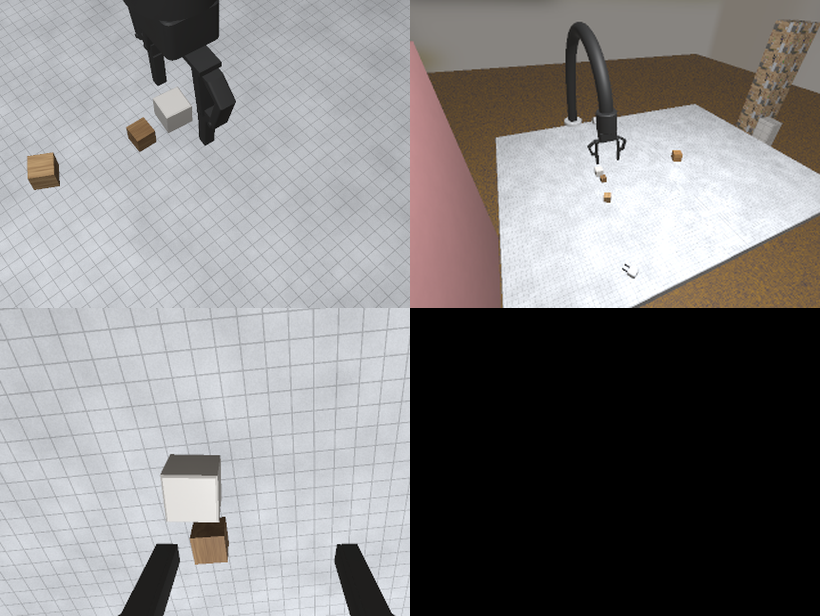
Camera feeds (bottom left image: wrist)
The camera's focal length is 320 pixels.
Between pixel x=323, y=350 and pixel x=27, y=479, the one closer to the camera is pixel x=323, y=350.
Between pixel x=84, y=450 and the block at pixel x=191, y=488, the one closer to the camera is the block at pixel x=191, y=488.
Between pixel x=346, y=372 and pixel x=135, y=531, the one closer to the camera is pixel x=346, y=372.
The actual distance between pixel x=409, y=373 and the block at pixel x=191, y=488 is close to 0.13 m.
The direct distance between pixel x=323, y=350 and pixel x=232, y=420 works out to 0.06 m.
The direct distance between pixel x=27, y=479 and pixel x=84, y=450 works out to 0.04 m.
